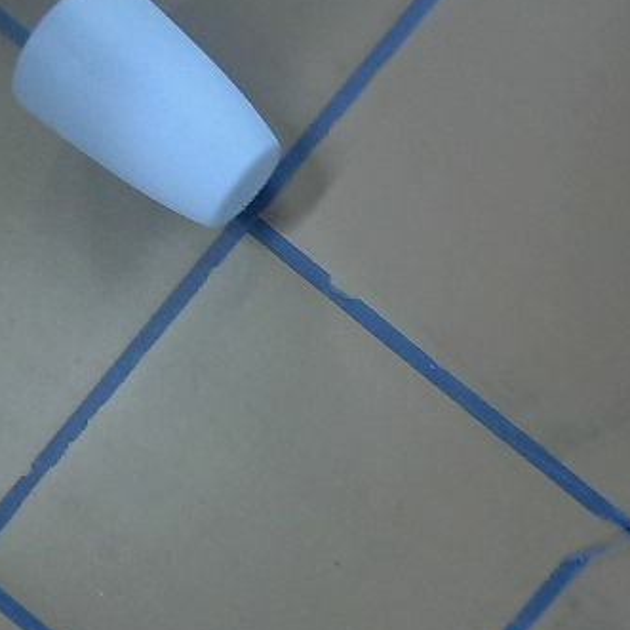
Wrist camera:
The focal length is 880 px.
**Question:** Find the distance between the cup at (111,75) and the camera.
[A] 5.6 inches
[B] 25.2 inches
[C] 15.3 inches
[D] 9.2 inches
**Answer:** [C] 15.3 inches

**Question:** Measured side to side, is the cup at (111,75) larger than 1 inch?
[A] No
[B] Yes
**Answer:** [B] Yes

